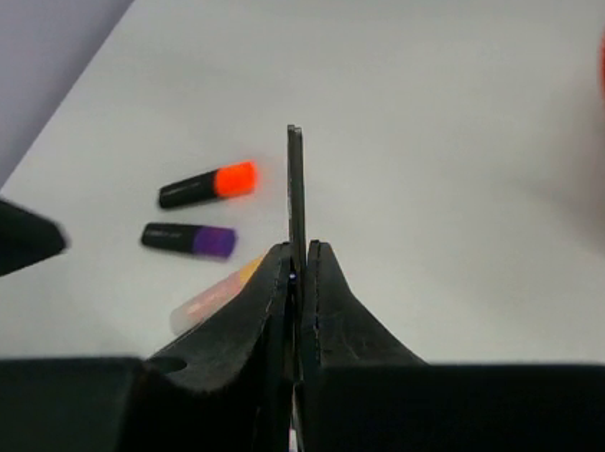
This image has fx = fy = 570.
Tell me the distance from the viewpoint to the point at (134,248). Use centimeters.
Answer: 53.9
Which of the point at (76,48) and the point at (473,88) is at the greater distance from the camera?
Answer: point at (76,48)
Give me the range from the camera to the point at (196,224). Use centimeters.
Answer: 51.0
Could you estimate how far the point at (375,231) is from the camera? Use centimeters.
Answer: 41.4
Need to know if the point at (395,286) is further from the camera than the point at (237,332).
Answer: Yes.
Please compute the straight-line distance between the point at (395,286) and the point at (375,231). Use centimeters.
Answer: 4.6
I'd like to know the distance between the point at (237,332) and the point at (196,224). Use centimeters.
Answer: 42.8
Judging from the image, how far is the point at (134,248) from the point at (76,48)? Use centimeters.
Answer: 34.3
